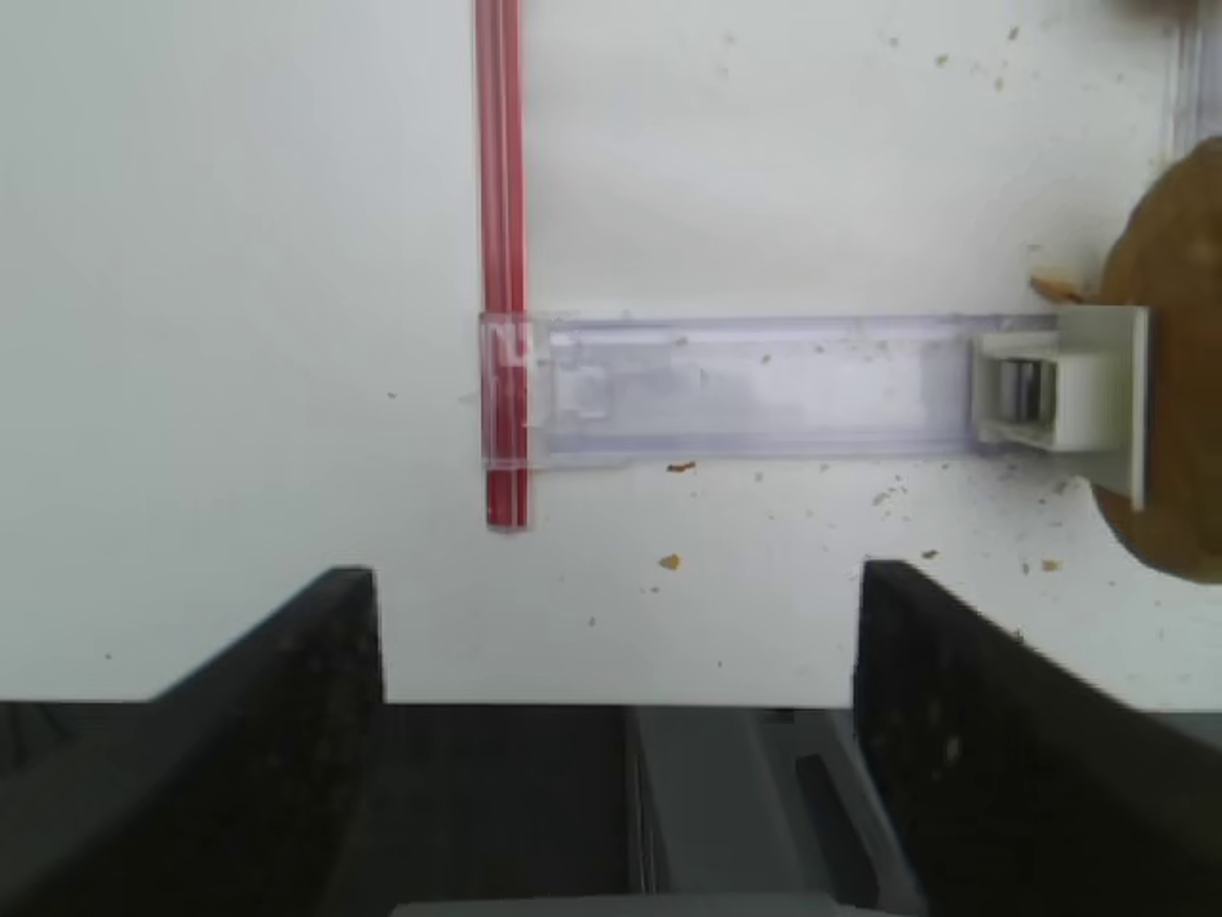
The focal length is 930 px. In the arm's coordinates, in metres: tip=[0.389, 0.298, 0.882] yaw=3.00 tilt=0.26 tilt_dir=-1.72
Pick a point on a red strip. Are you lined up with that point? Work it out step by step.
Red strip: pixel (510, 434)
Where the gripper would land: (610, 471)
Offset right in the picture ≈ -0.026 m
Offset up in the picture ≈ 0.010 m
Picture right, in the arm's axes = (cos(yaw), sin(yaw)) = (cos(3.00), sin(3.00)) = (-0.990, 0.141)
Picture up, in the arm's axes = (-sin(yaw), cos(yaw)) = (-0.141, -0.990)
Move = offset right * picture right + offset up * picture up = -0.026 * (-0.990, 0.141) + 0.010 * (-0.141, -0.990) = (0.024, -0.014) m
Goal = tip + move = (0.389, 0.298) + (0.024, -0.014) = (0.413, 0.284) m
Distance to move = sqrt(0.024^2 + (-0.014)^2) = 0.028 m
Lined up (within 0.02 m)? 0.028 >= 0.02, so no
